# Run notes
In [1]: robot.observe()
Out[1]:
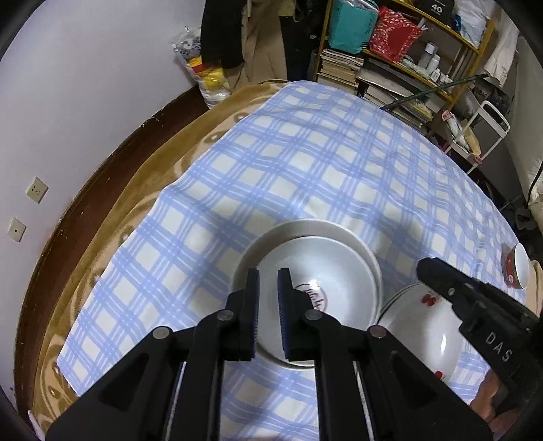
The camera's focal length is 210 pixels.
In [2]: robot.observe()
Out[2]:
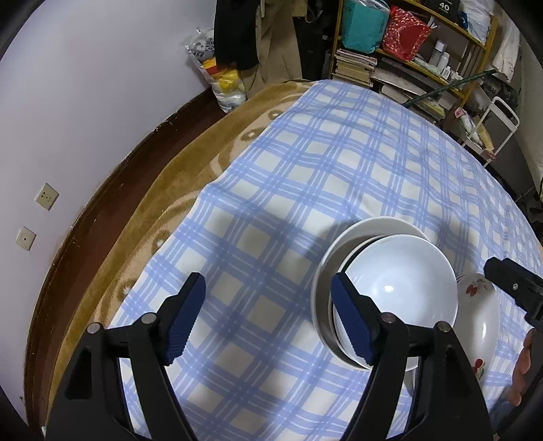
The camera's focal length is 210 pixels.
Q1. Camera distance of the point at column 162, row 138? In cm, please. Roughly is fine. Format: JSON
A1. {"value_cm": 89}

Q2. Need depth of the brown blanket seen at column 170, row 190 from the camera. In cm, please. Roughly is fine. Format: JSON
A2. {"value_cm": 37}

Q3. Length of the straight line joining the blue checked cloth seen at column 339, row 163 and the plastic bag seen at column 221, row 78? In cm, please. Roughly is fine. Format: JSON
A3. {"value_cm": 86}

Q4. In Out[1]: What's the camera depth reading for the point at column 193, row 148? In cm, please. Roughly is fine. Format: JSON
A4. {"value_cm": 33}

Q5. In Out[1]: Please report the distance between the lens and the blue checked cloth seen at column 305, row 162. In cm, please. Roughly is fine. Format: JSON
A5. {"value_cm": 29}

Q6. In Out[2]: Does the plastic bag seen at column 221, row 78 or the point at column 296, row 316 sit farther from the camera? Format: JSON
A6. {"value": "plastic bag seen at column 221, row 78"}

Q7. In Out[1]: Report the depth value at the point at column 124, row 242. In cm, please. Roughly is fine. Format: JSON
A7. {"value_cm": 23}

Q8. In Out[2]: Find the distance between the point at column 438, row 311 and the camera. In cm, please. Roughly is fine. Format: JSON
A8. {"value_cm": 13}

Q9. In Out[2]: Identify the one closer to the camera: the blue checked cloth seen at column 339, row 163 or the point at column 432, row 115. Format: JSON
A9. {"value": "blue checked cloth seen at column 339, row 163"}

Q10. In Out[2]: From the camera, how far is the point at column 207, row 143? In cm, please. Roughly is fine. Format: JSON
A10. {"value_cm": 40}

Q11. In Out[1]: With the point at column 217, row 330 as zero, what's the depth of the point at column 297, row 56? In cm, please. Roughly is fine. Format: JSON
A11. {"value_cm": 71}

